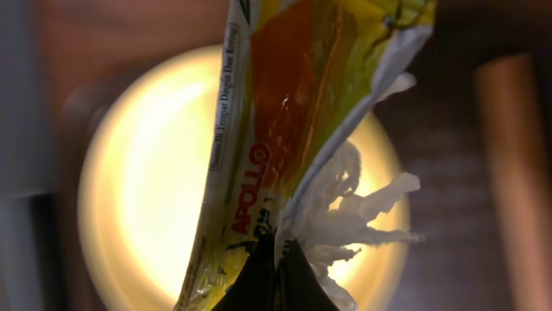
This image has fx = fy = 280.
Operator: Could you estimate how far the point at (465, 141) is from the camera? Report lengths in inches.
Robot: roughly 6.1 in
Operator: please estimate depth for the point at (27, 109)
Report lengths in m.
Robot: roughly 0.186 m
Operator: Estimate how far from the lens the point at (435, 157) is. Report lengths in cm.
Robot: roughly 15.6 cm
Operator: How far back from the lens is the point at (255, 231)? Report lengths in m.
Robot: roughly 0.100 m
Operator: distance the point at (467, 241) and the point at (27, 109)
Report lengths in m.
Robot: roughly 0.286 m
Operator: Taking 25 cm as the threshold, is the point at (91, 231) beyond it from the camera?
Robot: no
